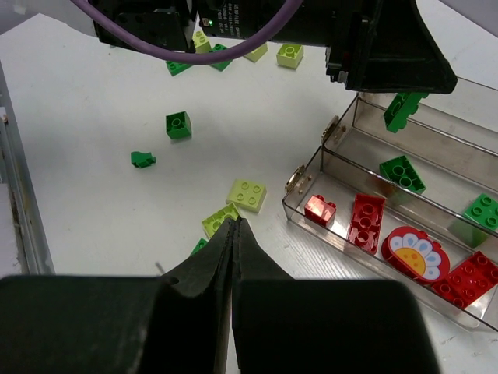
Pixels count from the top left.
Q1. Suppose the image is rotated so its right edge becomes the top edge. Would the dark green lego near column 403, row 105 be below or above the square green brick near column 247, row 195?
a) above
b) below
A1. a) above

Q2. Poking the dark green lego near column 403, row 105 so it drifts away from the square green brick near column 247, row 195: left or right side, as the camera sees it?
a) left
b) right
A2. a) left

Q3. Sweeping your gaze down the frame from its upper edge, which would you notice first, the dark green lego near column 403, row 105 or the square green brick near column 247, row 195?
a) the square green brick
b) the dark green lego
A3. b) the dark green lego

